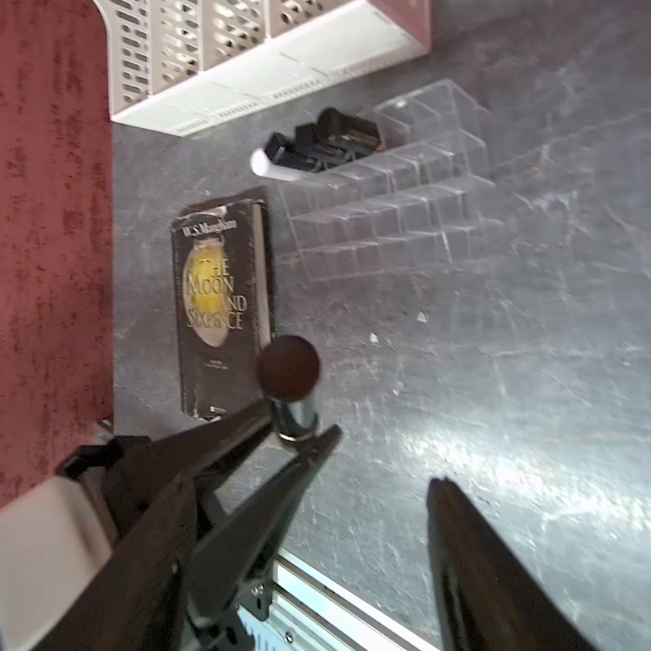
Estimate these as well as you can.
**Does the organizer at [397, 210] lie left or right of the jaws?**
right

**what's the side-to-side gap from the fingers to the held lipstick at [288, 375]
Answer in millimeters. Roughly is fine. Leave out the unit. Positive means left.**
5

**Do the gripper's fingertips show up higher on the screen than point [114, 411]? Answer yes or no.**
No

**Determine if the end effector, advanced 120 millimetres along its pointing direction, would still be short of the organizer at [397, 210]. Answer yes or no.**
Yes

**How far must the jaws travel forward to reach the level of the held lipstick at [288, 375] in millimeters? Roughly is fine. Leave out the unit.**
38

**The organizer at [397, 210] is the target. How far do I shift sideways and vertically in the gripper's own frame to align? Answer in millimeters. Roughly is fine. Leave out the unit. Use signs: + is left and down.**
[-71, 32]

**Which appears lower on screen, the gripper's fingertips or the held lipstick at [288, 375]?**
The gripper's fingertips

